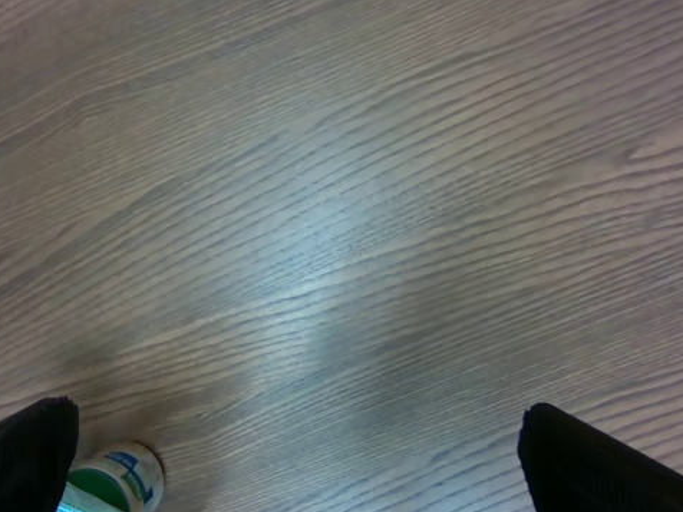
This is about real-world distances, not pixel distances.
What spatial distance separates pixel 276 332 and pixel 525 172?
0.23 m

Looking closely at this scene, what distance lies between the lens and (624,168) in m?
0.37

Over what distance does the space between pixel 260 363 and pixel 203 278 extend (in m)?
0.08

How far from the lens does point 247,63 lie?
15.04 inches

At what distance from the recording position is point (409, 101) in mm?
377

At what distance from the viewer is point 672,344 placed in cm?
36.6

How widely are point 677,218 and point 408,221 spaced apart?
199 mm

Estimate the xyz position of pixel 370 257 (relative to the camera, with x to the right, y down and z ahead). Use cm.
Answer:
(2.2, 0.1, 37.5)

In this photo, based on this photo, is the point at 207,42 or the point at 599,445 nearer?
the point at 599,445

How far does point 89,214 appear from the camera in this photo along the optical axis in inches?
15.08

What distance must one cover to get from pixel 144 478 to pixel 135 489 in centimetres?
1.6

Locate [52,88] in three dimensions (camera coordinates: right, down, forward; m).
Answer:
(-0.256, -0.149, 0.387)

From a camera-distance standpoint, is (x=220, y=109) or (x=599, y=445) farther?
(x=220, y=109)

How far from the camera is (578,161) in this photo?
1.221 ft

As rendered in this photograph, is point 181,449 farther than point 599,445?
Yes

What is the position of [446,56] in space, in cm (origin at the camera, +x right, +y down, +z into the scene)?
(8.3, -15.9, 37.7)

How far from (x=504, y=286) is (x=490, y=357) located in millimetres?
56

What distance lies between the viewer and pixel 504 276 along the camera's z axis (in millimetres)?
371

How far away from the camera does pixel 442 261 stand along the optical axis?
373 millimetres

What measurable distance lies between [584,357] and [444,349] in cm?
10.4

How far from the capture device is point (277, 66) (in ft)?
1.25
